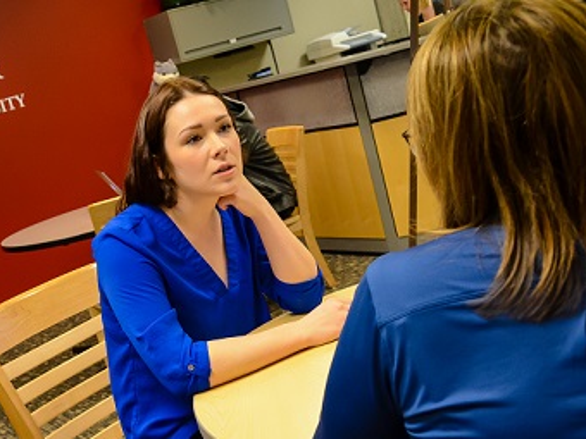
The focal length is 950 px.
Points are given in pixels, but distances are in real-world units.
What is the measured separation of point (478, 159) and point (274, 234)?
109cm

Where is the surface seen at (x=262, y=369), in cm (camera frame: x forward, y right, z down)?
(172, -6, 27)

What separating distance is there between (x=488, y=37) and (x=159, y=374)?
97 cm

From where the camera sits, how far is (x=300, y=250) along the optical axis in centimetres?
207

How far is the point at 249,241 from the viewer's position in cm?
207

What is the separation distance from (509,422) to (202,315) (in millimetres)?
1071

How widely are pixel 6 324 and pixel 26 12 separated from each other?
4583 millimetres

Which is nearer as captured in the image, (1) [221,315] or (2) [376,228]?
(1) [221,315]

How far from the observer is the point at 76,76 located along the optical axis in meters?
6.34

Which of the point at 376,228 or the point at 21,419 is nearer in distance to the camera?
the point at 21,419

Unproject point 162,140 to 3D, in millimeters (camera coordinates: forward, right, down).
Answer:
(1916, -265, -162)

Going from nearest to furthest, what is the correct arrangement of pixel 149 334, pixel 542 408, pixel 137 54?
pixel 542 408 → pixel 149 334 → pixel 137 54

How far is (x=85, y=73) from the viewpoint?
252 inches

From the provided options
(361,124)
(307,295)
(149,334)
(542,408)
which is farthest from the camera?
(361,124)

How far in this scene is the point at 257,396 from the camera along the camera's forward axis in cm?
161

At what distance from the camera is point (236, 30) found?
21.9 ft

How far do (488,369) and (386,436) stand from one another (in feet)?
0.53

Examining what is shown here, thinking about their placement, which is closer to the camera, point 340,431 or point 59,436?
point 340,431

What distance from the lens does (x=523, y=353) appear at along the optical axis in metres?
0.92

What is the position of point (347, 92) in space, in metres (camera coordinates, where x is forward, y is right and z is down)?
(5.18, 0.29, -0.69)

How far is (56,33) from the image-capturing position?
6.24 metres

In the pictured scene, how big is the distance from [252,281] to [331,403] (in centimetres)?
104

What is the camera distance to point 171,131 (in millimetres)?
1905
